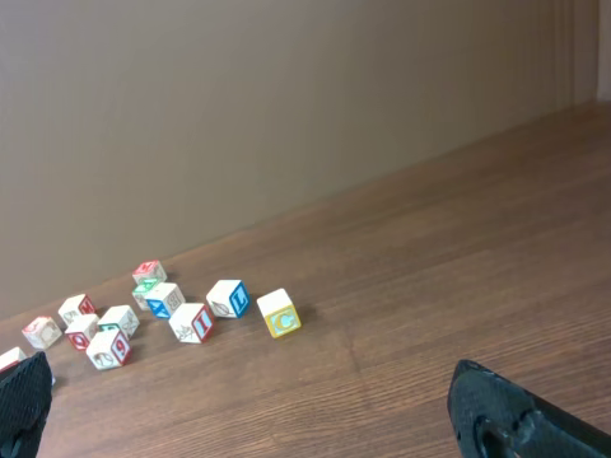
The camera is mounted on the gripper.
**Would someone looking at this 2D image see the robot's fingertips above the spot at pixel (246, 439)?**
Yes.

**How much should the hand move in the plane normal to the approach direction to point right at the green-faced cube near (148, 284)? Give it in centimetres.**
13.2 centimeters to the left and 21.1 centimeters down.

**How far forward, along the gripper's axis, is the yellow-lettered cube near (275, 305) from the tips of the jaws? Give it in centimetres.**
~25.0 centimeters.

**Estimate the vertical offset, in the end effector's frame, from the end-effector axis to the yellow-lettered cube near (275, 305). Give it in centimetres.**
15.6 centimeters down.

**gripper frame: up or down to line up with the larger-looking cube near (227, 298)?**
Down.

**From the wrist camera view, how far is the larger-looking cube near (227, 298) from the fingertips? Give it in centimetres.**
~34.2 centimeters.

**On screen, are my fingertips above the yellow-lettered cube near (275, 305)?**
No.

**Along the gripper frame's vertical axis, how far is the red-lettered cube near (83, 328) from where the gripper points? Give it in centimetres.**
23.9 centimeters down.

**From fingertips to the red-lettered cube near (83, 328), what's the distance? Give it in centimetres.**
~44.7 centimeters.

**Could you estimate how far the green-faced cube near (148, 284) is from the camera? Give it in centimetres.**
~52.3 centimeters.

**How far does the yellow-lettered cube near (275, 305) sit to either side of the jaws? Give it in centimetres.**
2.1 centimeters to the right.

